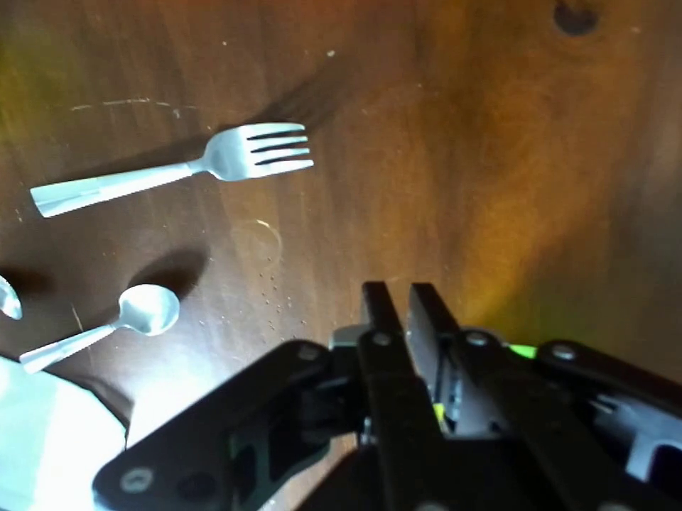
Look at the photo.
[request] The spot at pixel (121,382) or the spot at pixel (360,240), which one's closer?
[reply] the spot at pixel (360,240)
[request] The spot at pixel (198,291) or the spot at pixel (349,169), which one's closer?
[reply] the spot at pixel (349,169)
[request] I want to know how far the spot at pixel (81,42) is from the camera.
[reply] 26.8 centimeters
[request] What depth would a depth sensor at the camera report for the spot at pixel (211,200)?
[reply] 29.3 centimeters
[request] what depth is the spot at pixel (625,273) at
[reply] 27.2 centimeters
